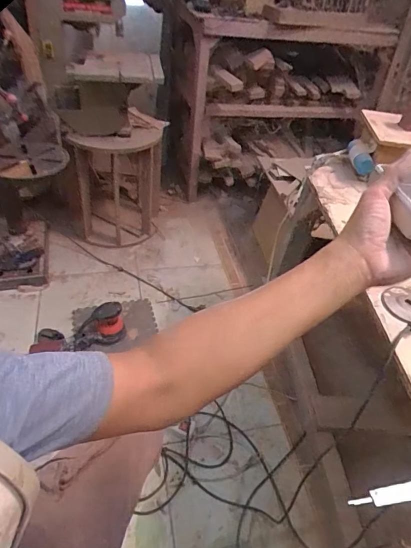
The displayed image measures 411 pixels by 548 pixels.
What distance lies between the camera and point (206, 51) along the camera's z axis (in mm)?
1755

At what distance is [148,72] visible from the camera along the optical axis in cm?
139.6

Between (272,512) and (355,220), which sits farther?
(272,512)

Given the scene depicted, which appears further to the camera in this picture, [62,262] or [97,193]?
[97,193]

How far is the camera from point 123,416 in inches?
14.16

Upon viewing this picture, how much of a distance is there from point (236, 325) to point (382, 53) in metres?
1.89

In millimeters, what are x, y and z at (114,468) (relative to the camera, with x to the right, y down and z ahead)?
(-151, 323, 647)

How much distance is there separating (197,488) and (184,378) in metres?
0.89

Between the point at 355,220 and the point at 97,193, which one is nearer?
the point at 355,220

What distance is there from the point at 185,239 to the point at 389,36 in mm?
1291

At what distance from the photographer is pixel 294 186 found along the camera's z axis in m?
1.65

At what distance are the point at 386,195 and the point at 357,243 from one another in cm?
6.5

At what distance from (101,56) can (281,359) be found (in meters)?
1.24

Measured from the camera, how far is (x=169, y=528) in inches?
40.53

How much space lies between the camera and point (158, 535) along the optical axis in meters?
1.01

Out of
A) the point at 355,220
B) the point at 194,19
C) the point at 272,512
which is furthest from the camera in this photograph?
the point at 194,19

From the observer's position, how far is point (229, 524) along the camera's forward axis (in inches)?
41.36

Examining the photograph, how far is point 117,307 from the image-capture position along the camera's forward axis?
142.2 centimetres

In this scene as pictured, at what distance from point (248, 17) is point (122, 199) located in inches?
39.00

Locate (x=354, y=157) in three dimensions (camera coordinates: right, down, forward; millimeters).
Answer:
(406, -319, 1063)

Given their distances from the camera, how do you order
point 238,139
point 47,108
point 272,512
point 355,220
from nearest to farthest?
point 355,220 → point 272,512 → point 47,108 → point 238,139

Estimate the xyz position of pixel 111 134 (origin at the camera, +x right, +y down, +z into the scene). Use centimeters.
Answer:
(-37.3, -55.6, 155.1)

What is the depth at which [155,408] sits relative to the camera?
0.37 m
